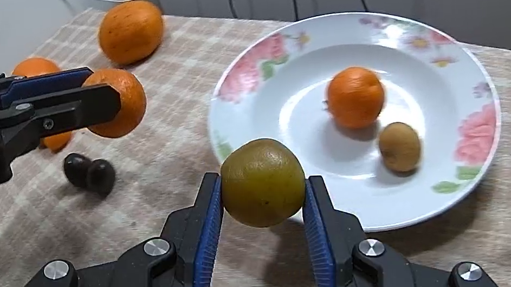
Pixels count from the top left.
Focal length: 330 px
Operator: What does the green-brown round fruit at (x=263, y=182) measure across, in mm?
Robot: 29 millimetres
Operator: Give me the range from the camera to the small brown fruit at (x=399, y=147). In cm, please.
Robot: 16.3 centimetres
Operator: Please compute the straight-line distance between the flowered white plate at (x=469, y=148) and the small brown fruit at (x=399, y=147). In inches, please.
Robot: 1.6 inches
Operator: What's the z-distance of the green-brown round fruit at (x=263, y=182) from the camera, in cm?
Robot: 11.0 centimetres
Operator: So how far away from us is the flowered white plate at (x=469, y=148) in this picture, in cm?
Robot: 15.0 centimetres
